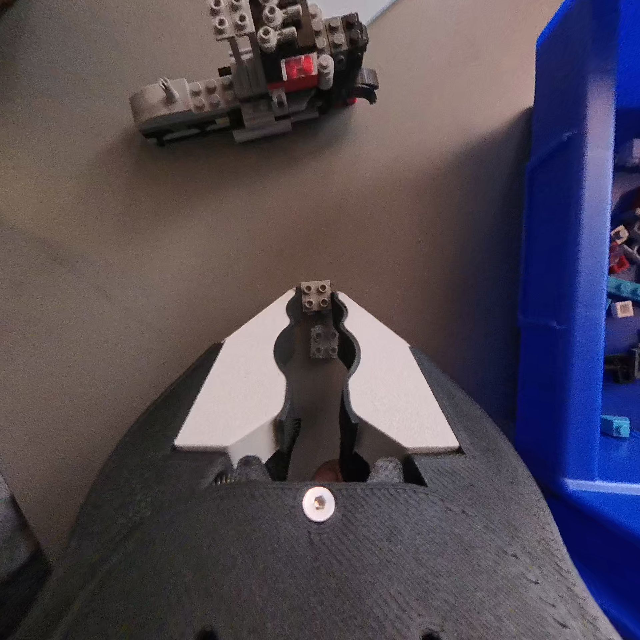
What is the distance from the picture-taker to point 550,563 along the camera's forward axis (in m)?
0.047

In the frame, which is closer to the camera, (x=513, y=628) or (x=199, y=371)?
(x=513, y=628)

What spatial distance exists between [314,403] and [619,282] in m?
0.180

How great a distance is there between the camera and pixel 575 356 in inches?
4.02

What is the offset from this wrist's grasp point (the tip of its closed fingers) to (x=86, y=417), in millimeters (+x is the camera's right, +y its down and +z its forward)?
(-134, 71, 2)

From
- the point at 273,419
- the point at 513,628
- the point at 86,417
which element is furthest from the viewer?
the point at 86,417

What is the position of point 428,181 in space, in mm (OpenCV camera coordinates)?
(63, -80, 156)

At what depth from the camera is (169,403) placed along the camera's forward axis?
0.073 m

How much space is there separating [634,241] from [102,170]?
304 millimetres

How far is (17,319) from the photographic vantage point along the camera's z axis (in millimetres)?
156

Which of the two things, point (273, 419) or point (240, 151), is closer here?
point (273, 419)

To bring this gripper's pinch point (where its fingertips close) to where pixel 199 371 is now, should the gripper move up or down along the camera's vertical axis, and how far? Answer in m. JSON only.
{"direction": "down", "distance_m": 0.031}

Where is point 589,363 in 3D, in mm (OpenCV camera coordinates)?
(103, 17, 102)

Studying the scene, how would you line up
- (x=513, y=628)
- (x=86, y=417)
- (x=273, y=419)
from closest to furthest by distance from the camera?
(x=513, y=628) < (x=273, y=419) < (x=86, y=417)

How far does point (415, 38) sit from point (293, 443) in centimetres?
24.5

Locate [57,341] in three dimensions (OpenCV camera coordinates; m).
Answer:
(-0.152, 0.013, 0.156)

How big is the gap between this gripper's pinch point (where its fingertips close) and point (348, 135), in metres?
0.095

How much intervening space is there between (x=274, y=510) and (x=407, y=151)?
180mm

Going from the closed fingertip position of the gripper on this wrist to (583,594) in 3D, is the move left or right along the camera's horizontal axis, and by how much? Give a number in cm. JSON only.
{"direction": "right", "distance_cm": 4.5}

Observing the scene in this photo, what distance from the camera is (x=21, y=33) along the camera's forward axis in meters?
0.156

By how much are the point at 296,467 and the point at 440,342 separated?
11.0cm

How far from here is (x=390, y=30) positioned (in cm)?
15.6

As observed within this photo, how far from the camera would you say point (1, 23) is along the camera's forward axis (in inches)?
6.17

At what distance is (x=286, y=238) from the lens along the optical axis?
15.6 centimetres

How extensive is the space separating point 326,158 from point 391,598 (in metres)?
0.179

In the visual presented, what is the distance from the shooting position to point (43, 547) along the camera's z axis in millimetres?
154

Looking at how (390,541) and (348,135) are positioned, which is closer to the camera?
(390,541)
